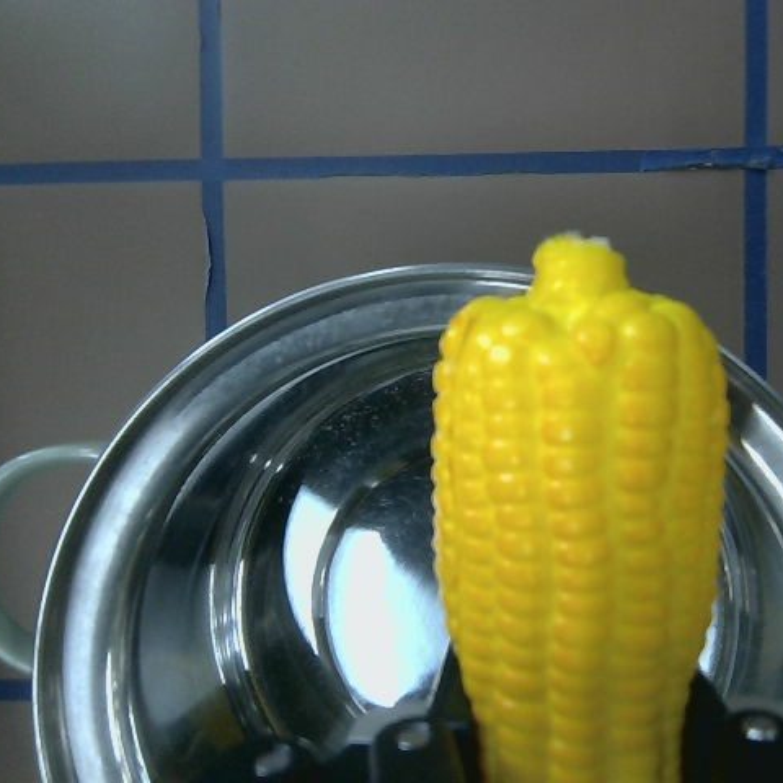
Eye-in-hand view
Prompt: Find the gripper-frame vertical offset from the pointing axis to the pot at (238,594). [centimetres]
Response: down by 2.7 centimeters

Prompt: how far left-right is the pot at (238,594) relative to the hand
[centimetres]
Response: left by 11.0 centimeters

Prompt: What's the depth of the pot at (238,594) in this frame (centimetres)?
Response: approx. 27.5 centimeters

